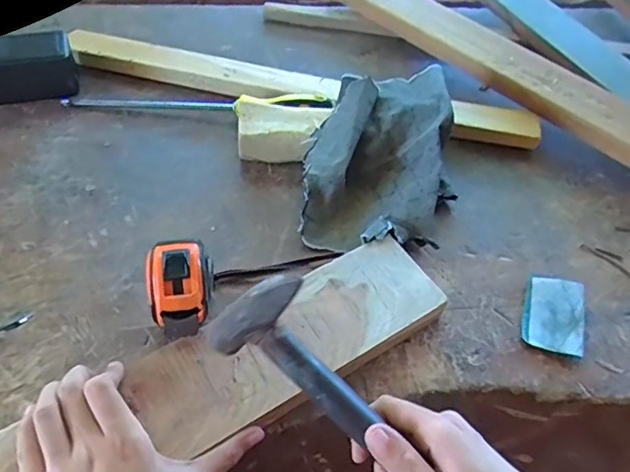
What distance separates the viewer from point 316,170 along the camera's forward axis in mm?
481

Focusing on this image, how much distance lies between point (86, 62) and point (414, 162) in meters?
0.382

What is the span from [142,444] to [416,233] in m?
0.284

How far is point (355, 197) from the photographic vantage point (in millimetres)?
504

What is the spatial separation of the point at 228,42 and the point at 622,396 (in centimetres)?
56.1

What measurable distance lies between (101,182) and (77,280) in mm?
111

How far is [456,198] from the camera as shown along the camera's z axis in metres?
0.512

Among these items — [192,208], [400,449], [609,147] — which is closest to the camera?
[400,449]

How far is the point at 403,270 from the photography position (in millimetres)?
431

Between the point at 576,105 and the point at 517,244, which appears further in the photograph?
the point at 576,105

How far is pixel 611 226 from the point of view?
0.514m

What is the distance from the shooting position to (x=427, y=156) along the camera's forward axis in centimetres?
49.2

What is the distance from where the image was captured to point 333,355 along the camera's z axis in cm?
38.3

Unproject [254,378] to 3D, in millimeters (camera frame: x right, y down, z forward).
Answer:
(-42, 99, 366)

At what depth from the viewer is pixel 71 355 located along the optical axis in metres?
0.392

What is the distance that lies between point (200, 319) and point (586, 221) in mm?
388

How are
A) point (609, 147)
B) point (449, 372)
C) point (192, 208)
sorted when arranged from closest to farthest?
1. point (449, 372)
2. point (192, 208)
3. point (609, 147)

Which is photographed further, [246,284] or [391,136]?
[391,136]

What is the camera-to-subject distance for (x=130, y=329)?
40.8cm

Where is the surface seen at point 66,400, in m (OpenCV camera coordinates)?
(-0.150, 0.099, 0.317)

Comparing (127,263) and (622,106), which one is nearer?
(127,263)

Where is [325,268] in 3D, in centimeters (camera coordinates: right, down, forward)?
(0.9, 2.7, 42.8)

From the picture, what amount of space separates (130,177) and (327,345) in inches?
10.27
